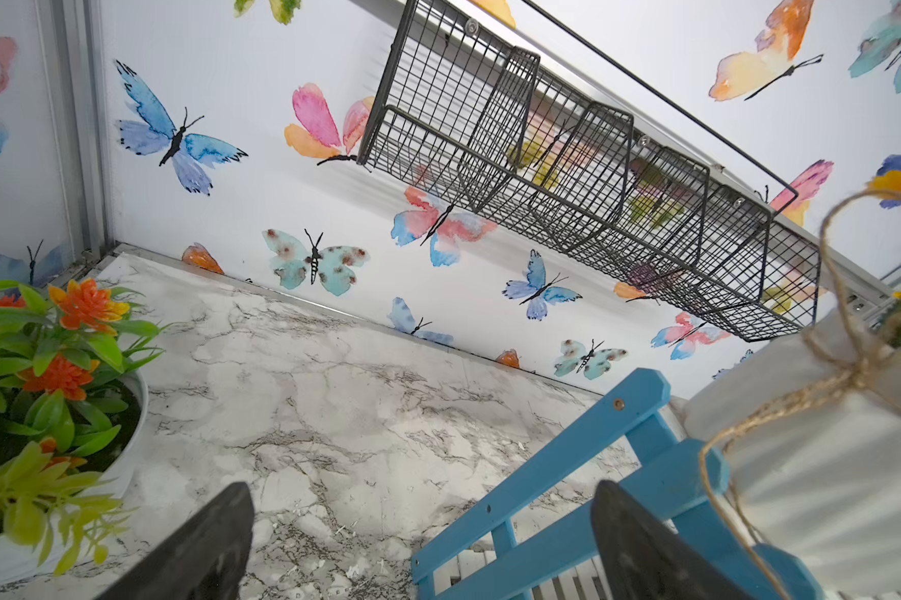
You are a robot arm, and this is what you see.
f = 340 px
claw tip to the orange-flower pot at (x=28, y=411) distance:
9in.
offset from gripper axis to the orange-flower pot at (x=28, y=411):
8in to the left, 2in down.
